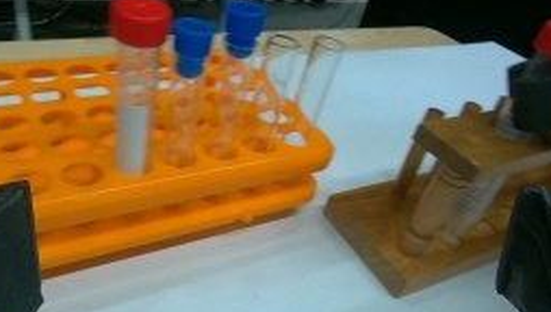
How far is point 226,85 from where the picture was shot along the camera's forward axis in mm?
207

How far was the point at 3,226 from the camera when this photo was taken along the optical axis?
7.1cm

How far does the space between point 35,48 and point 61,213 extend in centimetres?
29.1

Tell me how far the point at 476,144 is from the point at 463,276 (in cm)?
9.4

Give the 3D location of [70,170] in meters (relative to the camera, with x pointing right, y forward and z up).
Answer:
(-0.091, 0.200, -0.006)

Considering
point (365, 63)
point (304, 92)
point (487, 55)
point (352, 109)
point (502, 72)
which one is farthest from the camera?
point (487, 55)

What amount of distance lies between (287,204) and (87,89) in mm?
129

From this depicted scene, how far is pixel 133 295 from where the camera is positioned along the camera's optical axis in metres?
0.208

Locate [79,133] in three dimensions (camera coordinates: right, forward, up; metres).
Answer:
(-0.095, 0.219, 0.011)

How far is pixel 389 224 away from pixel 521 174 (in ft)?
0.439

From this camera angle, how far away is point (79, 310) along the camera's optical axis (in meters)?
0.195

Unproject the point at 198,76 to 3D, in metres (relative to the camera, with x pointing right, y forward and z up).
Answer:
(-0.032, 0.193, 0.032)

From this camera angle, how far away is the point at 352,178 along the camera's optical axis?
32.3cm

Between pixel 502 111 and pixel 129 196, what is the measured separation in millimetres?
175

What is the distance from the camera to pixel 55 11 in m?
1.860

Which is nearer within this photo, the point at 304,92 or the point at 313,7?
the point at 304,92

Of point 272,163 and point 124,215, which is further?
point 272,163

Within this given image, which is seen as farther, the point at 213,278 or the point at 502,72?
the point at 502,72

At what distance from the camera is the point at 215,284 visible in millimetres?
225

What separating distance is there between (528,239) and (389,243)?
175 millimetres

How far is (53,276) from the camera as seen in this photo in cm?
20.5

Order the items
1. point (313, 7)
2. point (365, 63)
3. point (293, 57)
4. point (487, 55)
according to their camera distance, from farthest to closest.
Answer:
point (313, 7), point (487, 55), point (365, 63), point (293, 57)

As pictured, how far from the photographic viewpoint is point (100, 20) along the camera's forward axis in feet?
6.323
